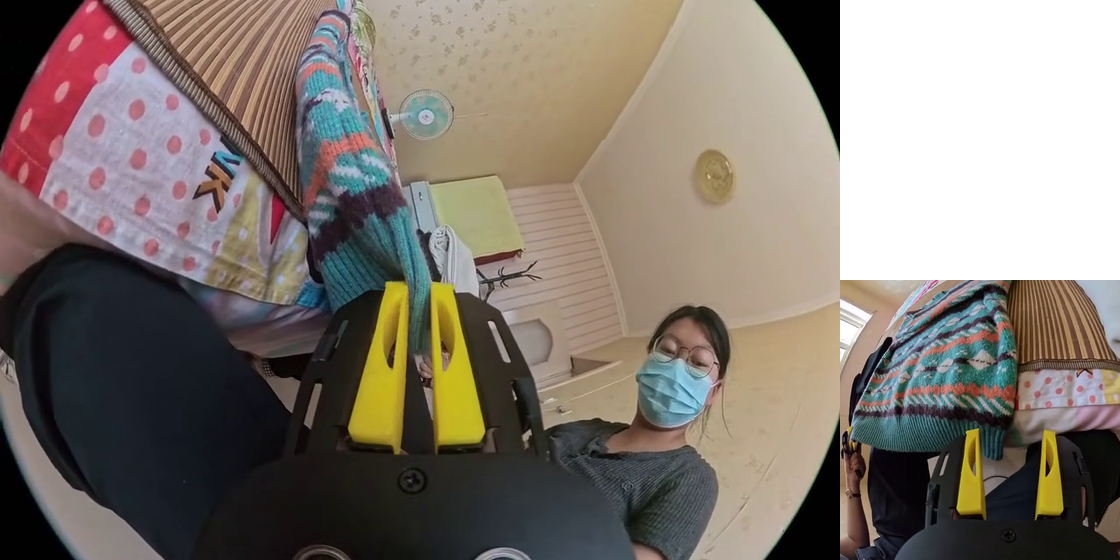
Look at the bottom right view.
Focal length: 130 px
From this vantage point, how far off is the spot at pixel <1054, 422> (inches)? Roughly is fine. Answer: 6
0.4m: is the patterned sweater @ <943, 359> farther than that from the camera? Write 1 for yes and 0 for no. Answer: 0
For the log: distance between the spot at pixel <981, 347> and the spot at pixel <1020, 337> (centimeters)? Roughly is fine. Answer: 7
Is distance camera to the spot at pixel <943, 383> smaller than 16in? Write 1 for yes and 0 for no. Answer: 1
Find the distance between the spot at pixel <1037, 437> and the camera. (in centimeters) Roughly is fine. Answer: 19
